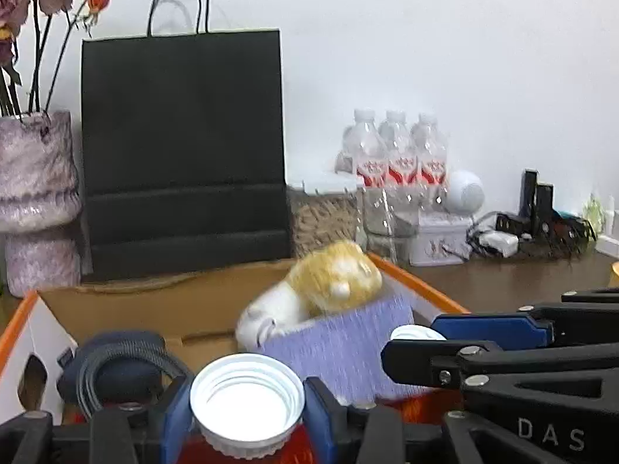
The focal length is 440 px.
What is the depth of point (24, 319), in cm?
31.9
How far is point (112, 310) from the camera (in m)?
0.395
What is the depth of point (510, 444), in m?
0.076
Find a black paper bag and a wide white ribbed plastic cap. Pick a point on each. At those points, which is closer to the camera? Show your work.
Black paper bag: pixel (183, 151), depth: about 52.6 cm
Wide white ribbed plastic cap: pixel (248, 404), depth: about 14.6 cm
Depths: 14.6 < 52.6
Closer to the camera: wide white ribbed plastic cap
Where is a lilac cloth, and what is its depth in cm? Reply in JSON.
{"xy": [342, 351], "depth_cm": 29.6}
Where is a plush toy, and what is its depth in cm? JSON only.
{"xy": [333, 278], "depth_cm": 33.3}
